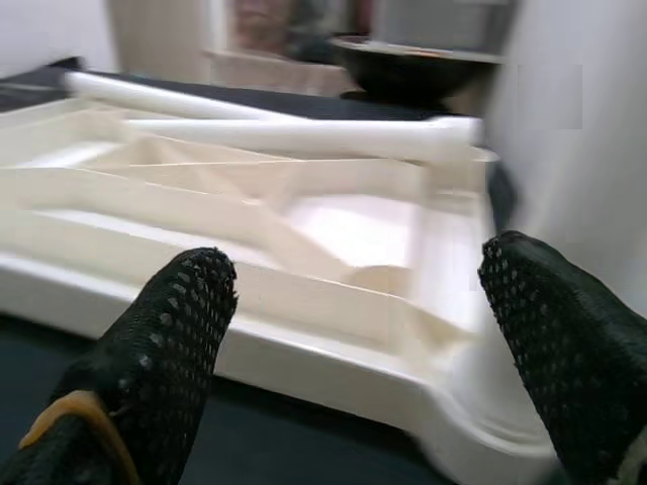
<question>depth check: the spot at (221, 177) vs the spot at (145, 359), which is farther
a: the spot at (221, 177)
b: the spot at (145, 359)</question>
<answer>a</answer>
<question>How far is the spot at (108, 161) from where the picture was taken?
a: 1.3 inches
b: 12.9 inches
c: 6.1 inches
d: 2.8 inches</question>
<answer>b</answer>
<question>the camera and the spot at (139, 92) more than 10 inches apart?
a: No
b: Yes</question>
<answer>b</answer>
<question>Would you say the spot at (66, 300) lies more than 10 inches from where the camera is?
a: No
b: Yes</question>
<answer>a</answer>
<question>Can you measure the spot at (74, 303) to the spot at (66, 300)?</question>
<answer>0.2 inches</answer>
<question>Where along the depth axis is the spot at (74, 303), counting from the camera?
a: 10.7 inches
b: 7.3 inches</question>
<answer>b</answer>
